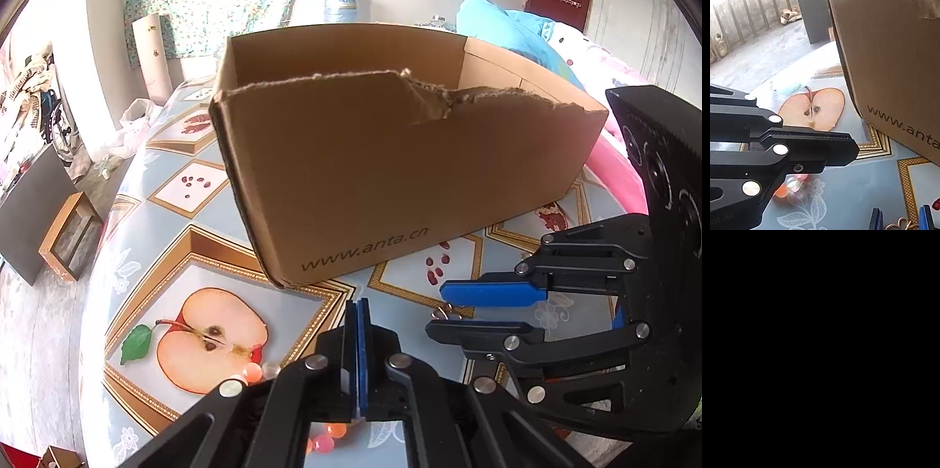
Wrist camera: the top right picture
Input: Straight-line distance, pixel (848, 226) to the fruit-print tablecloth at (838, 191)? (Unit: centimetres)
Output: I get 3.0cm.
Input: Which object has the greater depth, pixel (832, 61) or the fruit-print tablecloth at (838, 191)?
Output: pixel (832, 61)
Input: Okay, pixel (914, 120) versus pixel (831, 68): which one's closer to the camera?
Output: Pixel (914, 120) is in front.
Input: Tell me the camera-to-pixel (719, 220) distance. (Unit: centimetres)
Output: Somewhere near 8.3cm.
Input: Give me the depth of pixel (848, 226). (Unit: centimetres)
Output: The depth is 14.5cm.
